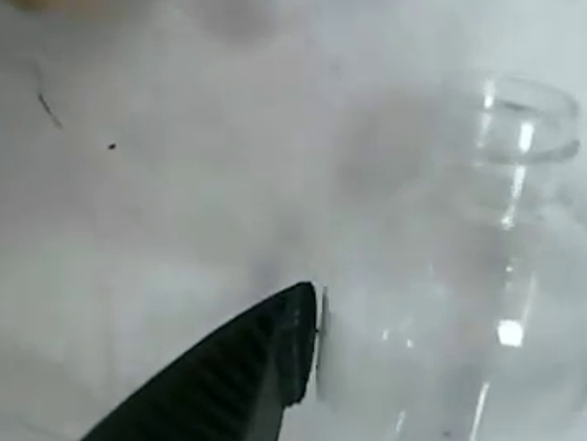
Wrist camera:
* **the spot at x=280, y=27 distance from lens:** 123 millimeters
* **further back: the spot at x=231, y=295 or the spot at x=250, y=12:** The spot at x=231, y=295
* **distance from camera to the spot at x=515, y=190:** 127 millimeters
